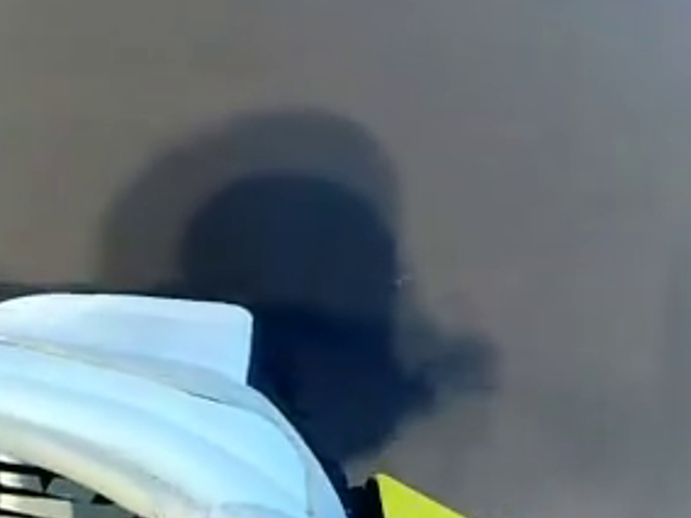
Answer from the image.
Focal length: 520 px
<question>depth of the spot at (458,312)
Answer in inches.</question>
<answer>Somewhere near 6.9 in.</answer>
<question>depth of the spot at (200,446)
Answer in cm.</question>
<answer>Depth: 7.7 cm.</answer>
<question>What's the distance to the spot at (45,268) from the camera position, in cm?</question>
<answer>The camera is 15.7 cm from the spot at (45,268).</answer>
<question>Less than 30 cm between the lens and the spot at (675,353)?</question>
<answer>Yes</answer>
